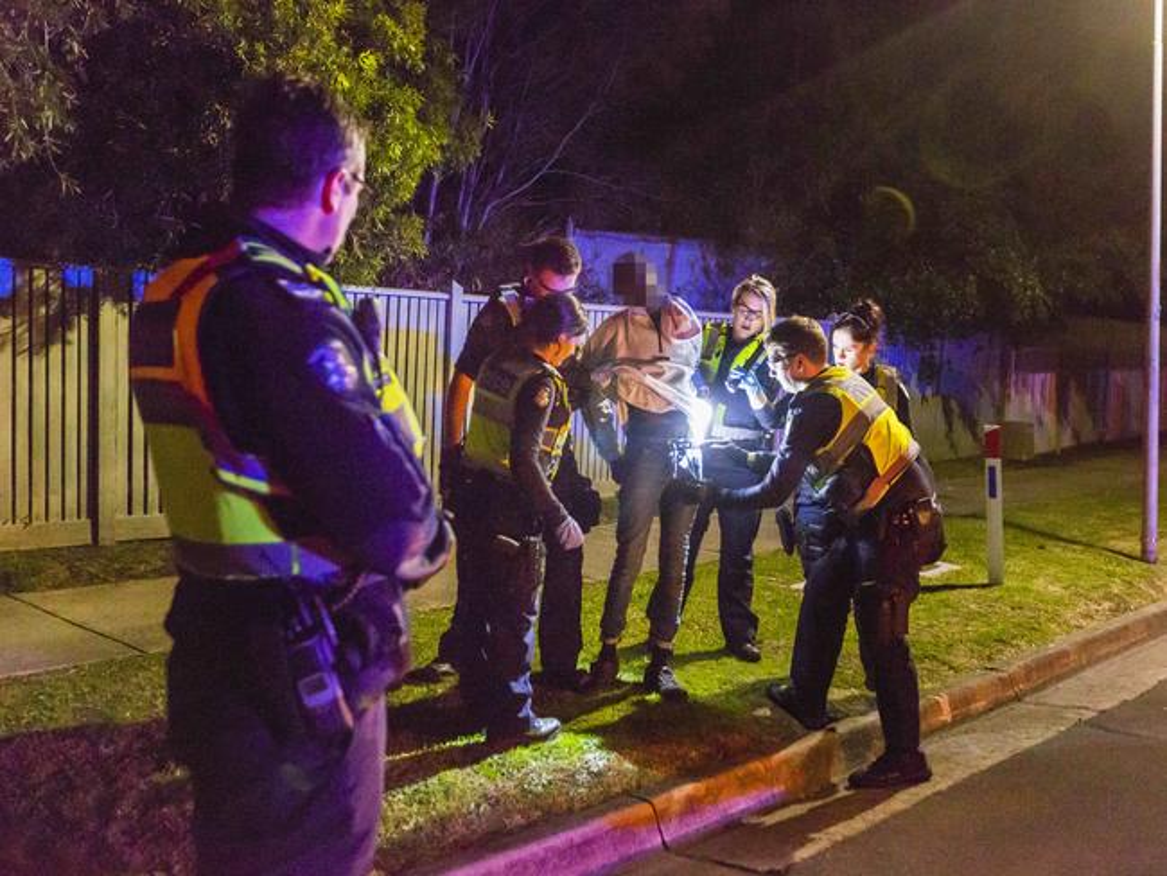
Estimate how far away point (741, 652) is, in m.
6.641
